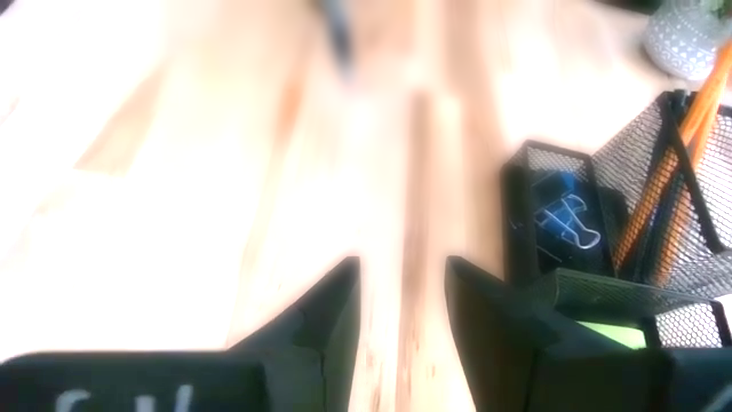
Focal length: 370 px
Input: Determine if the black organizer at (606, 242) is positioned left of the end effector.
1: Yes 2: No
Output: 2
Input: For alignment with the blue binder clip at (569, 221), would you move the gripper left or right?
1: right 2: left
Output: 1
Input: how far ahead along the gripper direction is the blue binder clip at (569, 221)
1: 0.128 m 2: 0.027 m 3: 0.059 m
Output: 1
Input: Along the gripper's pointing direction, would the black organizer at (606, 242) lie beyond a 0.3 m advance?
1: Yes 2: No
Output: 2
